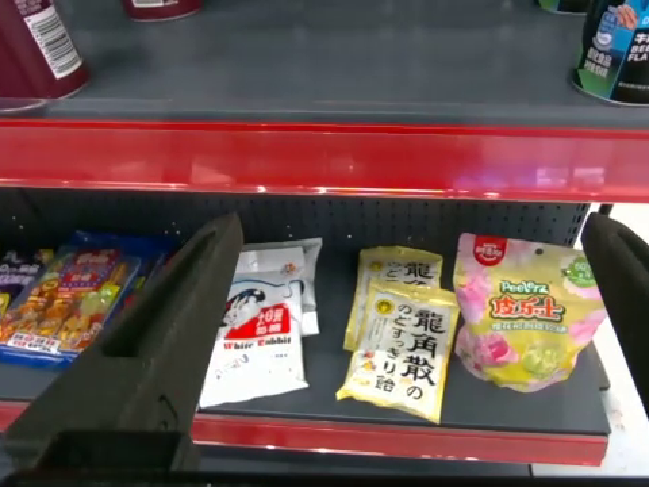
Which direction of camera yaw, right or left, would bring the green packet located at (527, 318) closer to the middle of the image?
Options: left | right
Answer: right
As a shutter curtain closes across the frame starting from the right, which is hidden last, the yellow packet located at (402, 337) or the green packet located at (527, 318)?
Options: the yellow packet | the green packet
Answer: the yellow packet
